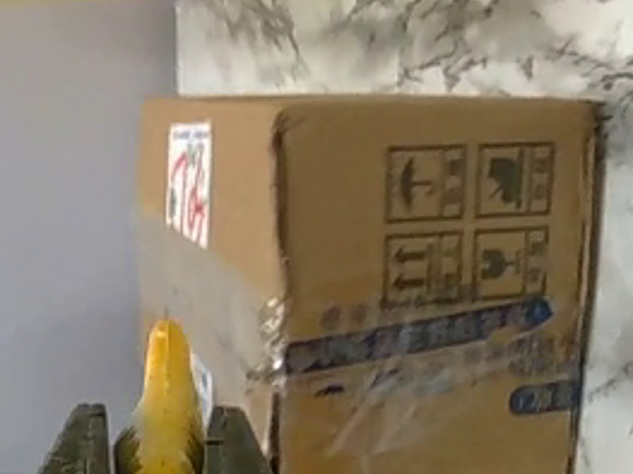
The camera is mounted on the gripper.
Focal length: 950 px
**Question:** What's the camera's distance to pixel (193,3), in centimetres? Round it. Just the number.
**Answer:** 80

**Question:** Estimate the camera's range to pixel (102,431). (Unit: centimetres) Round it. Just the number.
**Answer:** 12

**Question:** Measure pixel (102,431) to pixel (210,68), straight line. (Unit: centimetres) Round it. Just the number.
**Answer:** 64

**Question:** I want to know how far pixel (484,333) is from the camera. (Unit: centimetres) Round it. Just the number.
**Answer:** 27

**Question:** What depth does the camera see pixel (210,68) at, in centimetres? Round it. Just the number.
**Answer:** 74

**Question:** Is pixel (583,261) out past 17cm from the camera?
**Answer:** Yes.

